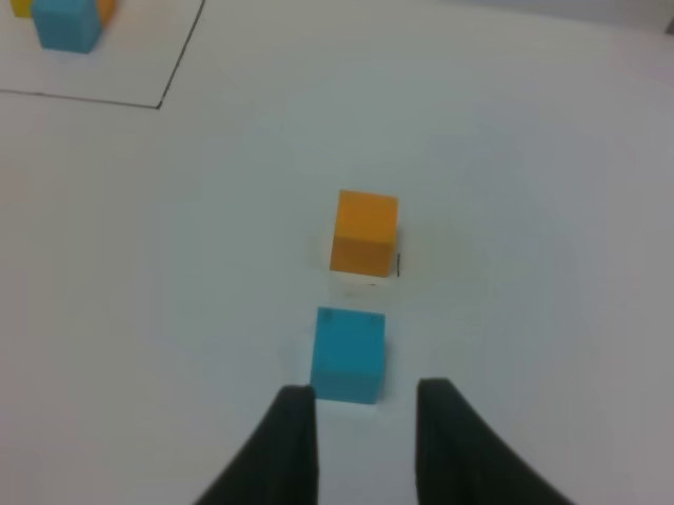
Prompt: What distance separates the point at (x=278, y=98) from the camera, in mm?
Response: ~551 millimetres.

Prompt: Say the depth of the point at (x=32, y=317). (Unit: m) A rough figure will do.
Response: ~0.40 metres.

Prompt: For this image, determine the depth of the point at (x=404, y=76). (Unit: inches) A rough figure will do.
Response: ~23 inches.

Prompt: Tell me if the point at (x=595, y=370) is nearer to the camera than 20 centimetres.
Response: No.

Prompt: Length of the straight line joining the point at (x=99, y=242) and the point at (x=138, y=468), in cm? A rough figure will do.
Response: ~37 centimetres.

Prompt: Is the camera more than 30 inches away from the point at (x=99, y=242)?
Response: No.

